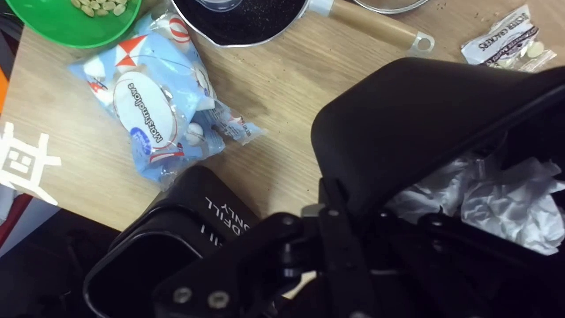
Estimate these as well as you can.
**depth from camera for pixel [155, 143]
Answer in millimetres. No need to be exact. Leave out the unit.**
396

**How much distance separates the camera from pixel [278, 175]? Answer in millimetres. No need to be exact. Leave out the unit.**
516

**How far off is pixel [278, 175] from pixel [47, 105]? Answer in millimetres. No need to be exact. Leave out the unit.**
349

